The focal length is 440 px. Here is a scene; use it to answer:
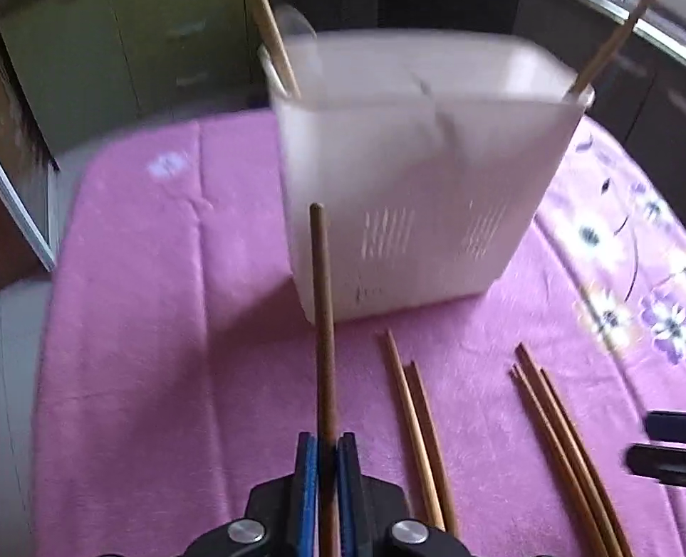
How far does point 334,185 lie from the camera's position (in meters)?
0.181

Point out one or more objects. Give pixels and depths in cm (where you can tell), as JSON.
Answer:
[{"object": "white utensil holder", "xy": [422, 187], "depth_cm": 19.5}, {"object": "brown chopstick", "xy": [325, 329]}]

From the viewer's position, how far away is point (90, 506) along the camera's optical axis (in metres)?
0.194

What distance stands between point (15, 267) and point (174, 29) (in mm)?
1020

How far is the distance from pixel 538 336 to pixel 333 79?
20.9 centimetres

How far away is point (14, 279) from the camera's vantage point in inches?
45.56

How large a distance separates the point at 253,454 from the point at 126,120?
69.43 inches

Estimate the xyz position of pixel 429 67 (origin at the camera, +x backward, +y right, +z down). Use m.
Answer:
(-0.202, 0.044, -0.108)

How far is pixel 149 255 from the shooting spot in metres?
0.307

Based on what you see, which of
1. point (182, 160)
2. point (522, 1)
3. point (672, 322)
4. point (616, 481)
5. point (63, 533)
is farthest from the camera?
point (522, 1)

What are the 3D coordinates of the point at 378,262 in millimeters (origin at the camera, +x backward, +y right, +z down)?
(-235, 19, -9)

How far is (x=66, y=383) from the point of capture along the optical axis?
24.0cm

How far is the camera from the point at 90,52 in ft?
4.130

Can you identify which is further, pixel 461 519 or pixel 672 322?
pixel 672 322

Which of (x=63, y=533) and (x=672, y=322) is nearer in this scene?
(x=63, y=533)

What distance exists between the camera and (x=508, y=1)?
91.8 centimetres

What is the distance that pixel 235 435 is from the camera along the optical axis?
22.9 centimetres

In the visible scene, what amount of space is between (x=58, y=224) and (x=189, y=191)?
4.348ft
